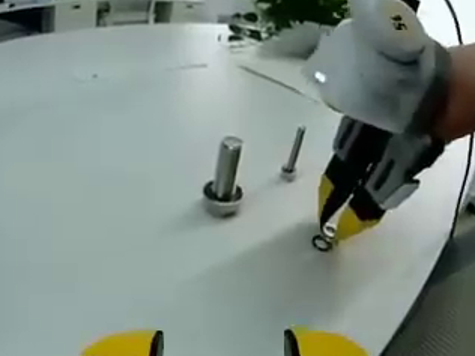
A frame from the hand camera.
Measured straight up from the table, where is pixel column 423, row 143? 0.127 metres.
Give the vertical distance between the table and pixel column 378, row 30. 0.184 metres.
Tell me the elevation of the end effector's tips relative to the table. 0.072 metres.
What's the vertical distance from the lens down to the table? 0.187 metres.
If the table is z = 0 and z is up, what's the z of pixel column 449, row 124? 0.145 metres.
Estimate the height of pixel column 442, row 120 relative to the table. 0.145 metres.
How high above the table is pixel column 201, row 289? 0.000 metres.
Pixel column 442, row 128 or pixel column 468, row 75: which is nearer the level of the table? Pixel column 442, row 128.
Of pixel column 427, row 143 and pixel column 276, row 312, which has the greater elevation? Pixel column 427, row 143.
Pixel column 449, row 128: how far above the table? 0.142 metres.
